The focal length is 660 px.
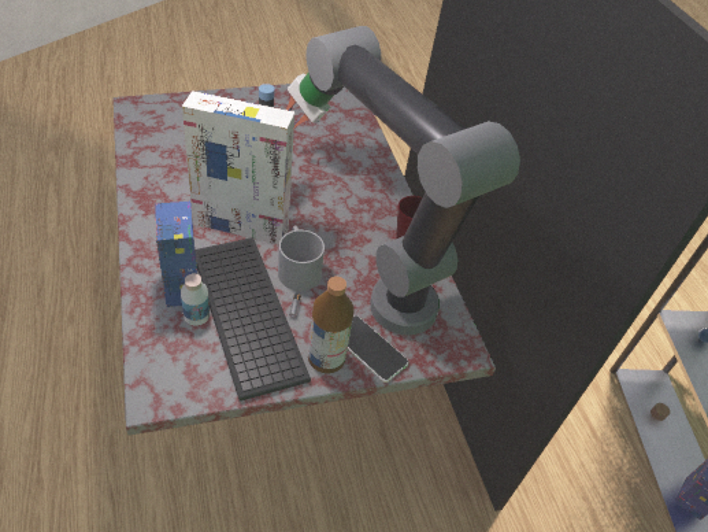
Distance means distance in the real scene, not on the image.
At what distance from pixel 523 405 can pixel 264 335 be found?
2.361 ft

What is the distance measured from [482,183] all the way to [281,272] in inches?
19.28

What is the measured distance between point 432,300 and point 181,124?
790 millimetres

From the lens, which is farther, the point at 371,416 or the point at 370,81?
the point at 371,416

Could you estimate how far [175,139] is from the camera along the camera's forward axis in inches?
62.07

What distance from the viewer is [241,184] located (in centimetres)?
127.9

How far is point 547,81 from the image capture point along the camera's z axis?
1.339 meters

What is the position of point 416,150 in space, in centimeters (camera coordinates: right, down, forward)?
(9.7, -18.0, 103.3)

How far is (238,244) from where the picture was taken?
53.07 inches

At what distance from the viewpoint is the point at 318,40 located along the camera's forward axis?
1201 mm

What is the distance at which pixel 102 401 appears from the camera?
75.26 inches

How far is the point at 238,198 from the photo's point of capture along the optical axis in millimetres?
1307

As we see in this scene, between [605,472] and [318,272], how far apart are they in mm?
1179

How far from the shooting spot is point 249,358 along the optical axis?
117.1 centimetres

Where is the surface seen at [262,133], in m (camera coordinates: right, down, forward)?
(-0.166, -0.238, 1.177)

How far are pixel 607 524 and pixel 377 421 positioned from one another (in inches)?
26.09

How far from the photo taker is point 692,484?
1.854m

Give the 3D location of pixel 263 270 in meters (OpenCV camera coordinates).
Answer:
(-0.181, 0.010, 1.313)

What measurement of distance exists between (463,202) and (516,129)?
0.546 meters
